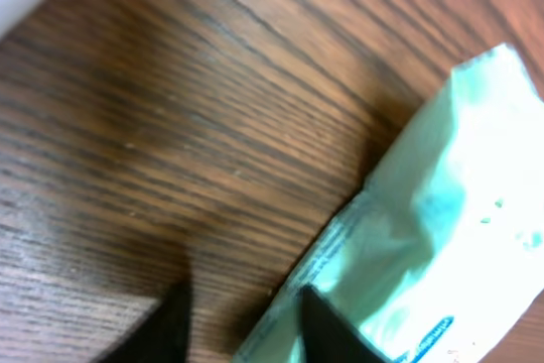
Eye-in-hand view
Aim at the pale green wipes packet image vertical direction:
up
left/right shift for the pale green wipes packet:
right: 4.7 cm
